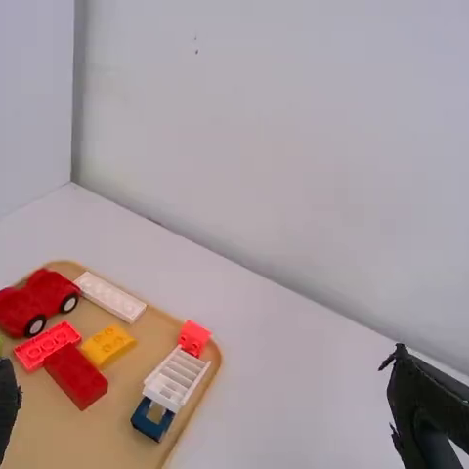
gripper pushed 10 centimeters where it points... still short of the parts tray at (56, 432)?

Yes

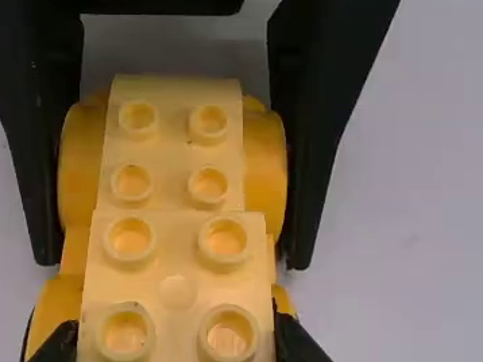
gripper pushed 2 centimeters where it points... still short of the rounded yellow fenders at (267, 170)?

Yes

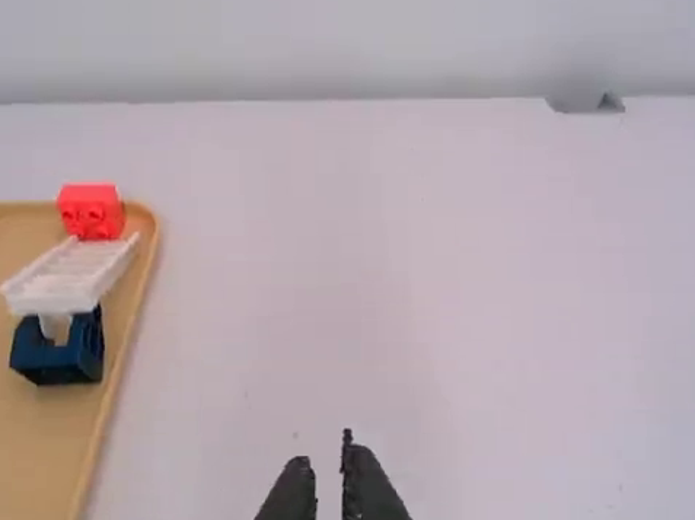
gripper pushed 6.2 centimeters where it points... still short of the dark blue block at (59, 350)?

Yes

